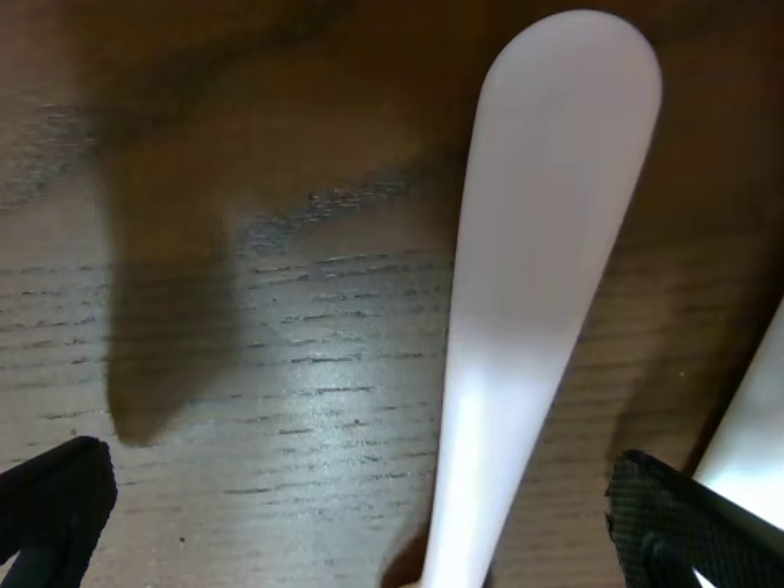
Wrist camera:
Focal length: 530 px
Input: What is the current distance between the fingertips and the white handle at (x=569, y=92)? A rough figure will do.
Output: about 7cm
